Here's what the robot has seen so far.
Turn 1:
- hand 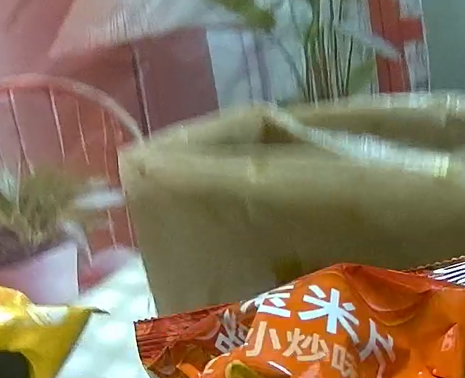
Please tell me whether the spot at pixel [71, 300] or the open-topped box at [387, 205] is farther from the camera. spot at pixel [71, 300]
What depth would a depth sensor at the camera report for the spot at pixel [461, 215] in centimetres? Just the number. 21.0
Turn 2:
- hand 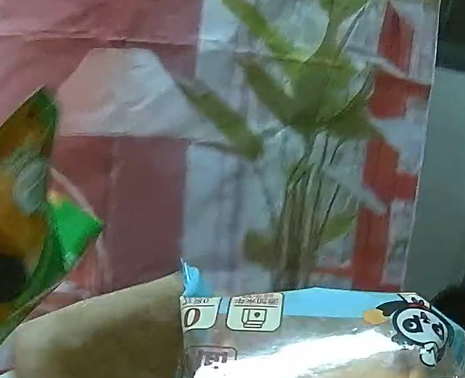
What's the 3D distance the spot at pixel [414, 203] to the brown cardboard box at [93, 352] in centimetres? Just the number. 64.6
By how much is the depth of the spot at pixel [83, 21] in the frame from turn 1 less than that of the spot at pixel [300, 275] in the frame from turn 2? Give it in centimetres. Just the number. 13.6
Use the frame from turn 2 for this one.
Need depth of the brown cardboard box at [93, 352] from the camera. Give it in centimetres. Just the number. 34.1
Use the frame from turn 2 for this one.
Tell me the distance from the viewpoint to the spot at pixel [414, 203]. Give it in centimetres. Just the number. 84.1
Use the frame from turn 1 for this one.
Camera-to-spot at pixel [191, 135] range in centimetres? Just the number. 39.0
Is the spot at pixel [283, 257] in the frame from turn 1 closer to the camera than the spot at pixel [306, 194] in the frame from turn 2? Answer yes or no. yes
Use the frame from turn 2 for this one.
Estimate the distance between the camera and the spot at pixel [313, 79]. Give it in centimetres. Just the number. 74.5
